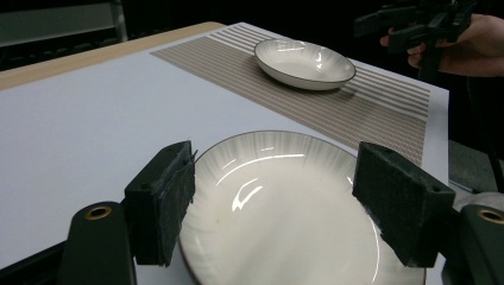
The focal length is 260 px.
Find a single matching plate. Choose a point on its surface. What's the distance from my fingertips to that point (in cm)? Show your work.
Where the fingertips would meet: pixel (274, 159), depth: about 11.4 cm
Single matching plate: pixel (306, 62), depth: about 52.0 cm
Ahead = object depth - fingertip depth = 52.0 - 11.4 = 40.6 cm
Right of the fingertips: about 9.9 cm
Down from the fingertips: about -17.0 cm
Straight-line distance = sqrt(ahead^2 + right^2 + down^2) = sqrt(40.6^2 + 9.9^2 + (-17.0)^2) = 45.1 cm
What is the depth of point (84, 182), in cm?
23.1
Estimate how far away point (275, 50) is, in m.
0.51
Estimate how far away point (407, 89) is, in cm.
49.2
